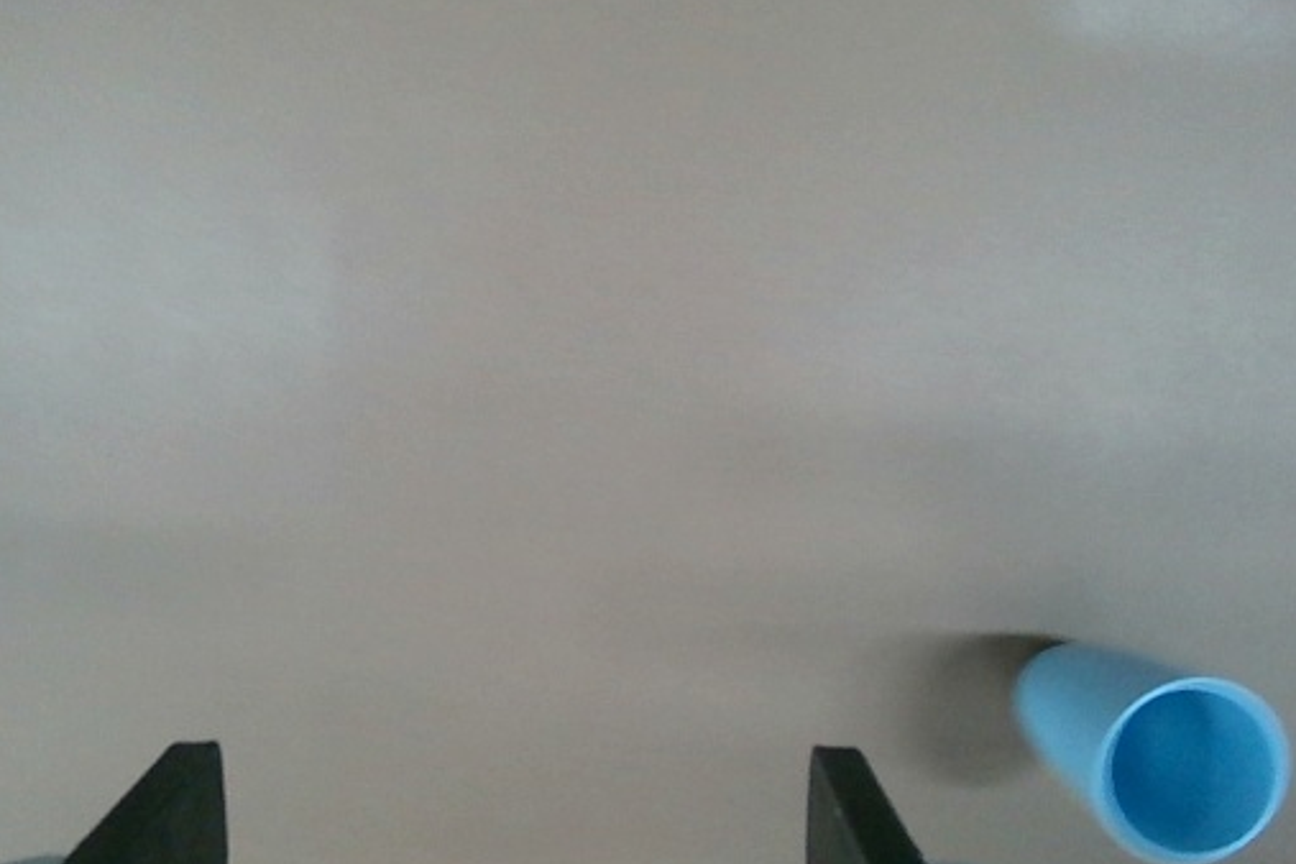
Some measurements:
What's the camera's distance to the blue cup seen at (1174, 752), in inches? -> approximately 18.2 in
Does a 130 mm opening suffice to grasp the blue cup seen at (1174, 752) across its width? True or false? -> true
